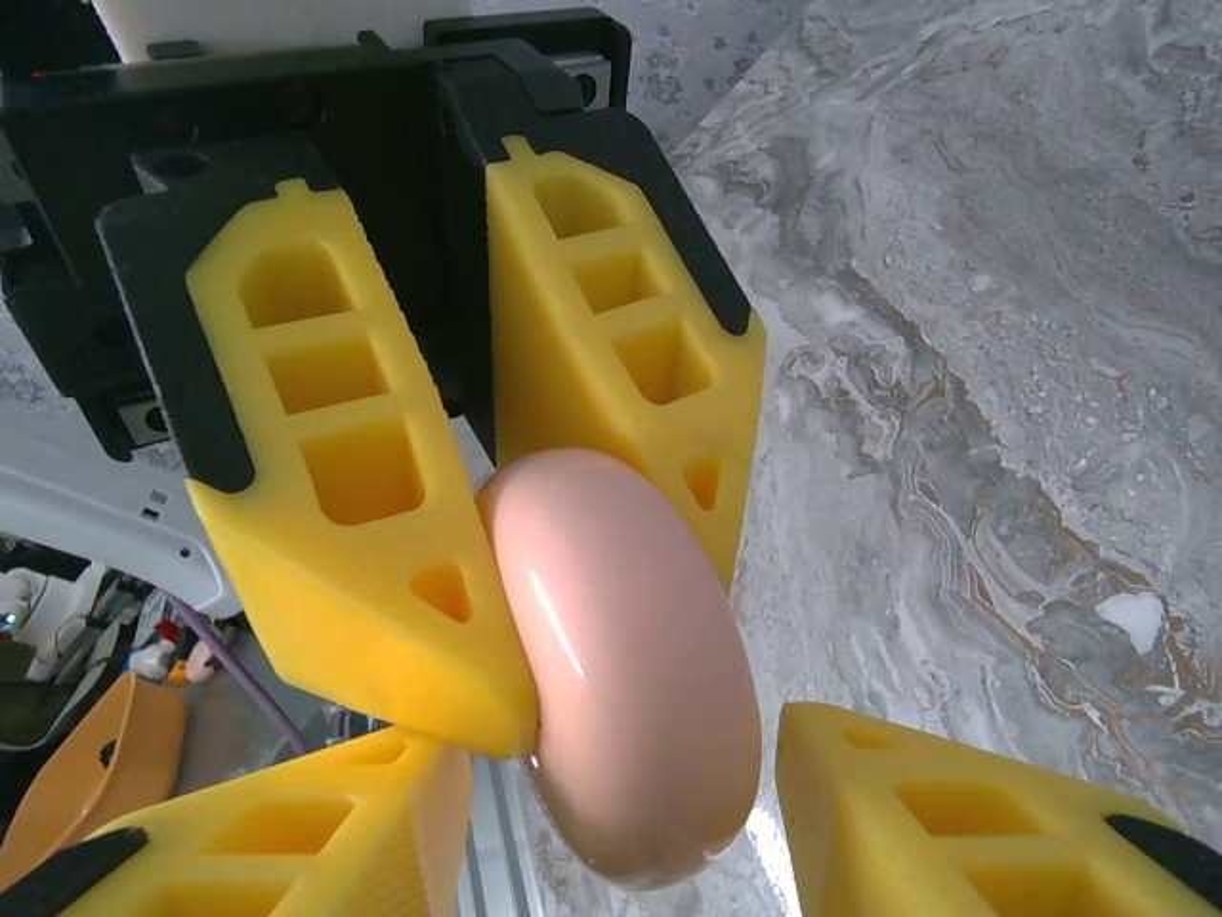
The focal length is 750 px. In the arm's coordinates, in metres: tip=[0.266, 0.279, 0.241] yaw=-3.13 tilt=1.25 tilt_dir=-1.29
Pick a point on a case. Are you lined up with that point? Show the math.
Case: pixel (631, 669)
Spot straight below the gripper: (622, 741)
Gap right in the picture ≈ 0.022 m
Gap up in the picture ≈ -0.006 m (measured in the arm's xy plane; from this camera angle, the point appears above the landing spot)
Picture right, in the arm's axes = (cos(yaw), sin(yaw)) = (cos(-3.13), sin(-3.13)) = (-1.000, -0.012)
Picture up, in the arm's axes = (-sin(yaw), cos(yaw)) = (0.012, -1.000)
Move = gap right · picture right + gap up · picture up = 0.022 · (-1.000, -0.012) + (-0.006) · (0.012, -1.000) = (-0.022, 0.006) m
Target = tip + move = (0.266, 0.279) + (-0.022, 0.006) = (0.244, 0.285) m
Length of the move = √((-0.022)² + 0.006²) = 0.023 m
Lined up (within 0.02 m)? 0.023 ≥ 0.02, so no
